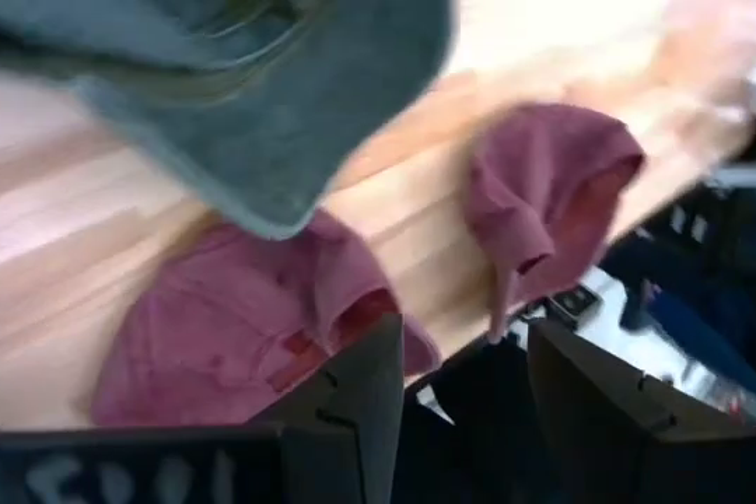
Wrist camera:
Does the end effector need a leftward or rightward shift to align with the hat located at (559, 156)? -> right
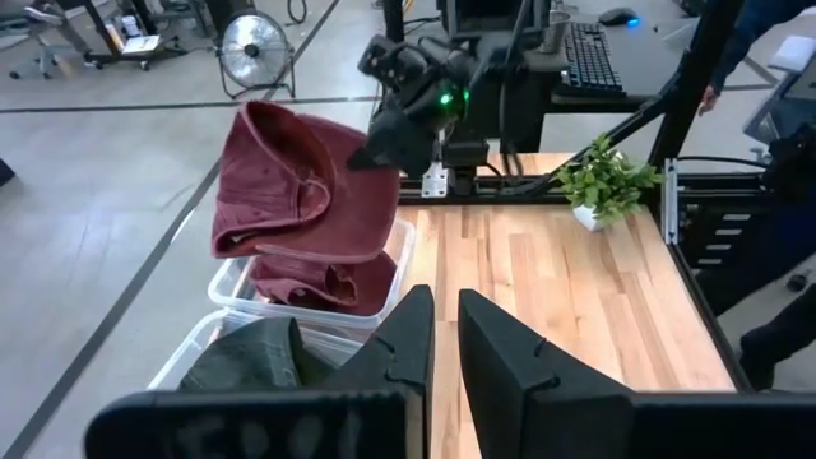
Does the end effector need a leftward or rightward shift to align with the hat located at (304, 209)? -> left
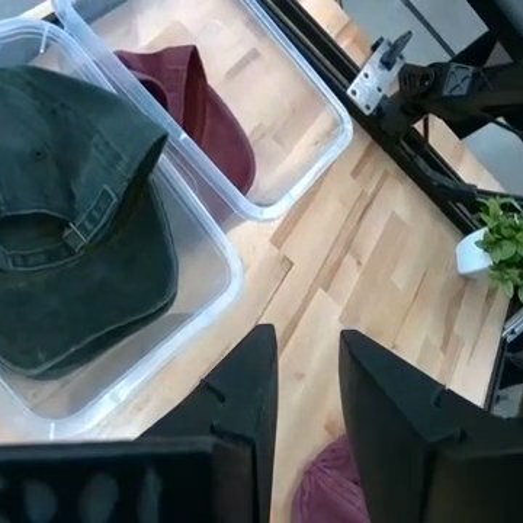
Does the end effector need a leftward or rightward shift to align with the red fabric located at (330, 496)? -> right
